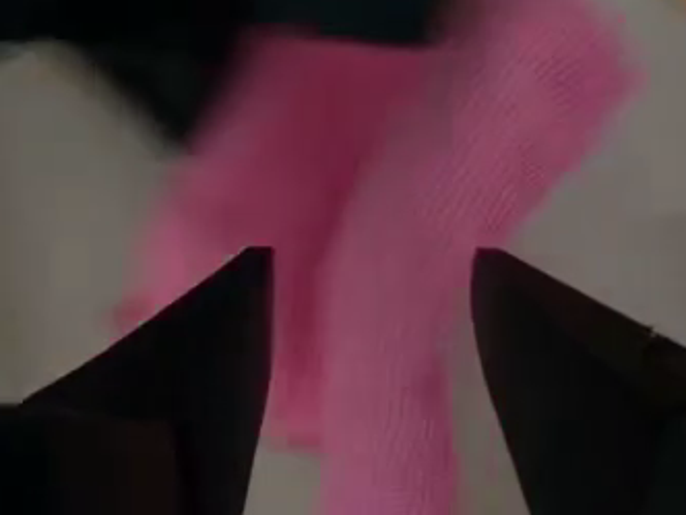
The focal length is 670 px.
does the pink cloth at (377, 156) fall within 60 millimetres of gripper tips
Nope.
